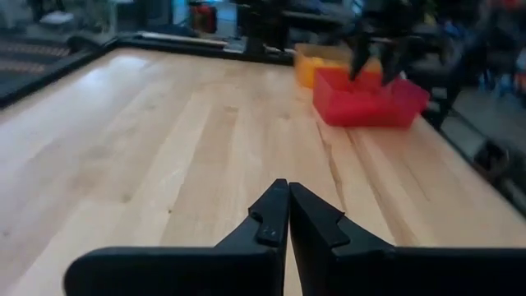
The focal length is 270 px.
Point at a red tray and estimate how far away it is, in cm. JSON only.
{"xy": [355, 103], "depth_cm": 44.2}
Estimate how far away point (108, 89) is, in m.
0.50
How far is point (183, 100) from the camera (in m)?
0.49
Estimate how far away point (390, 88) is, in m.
0.52
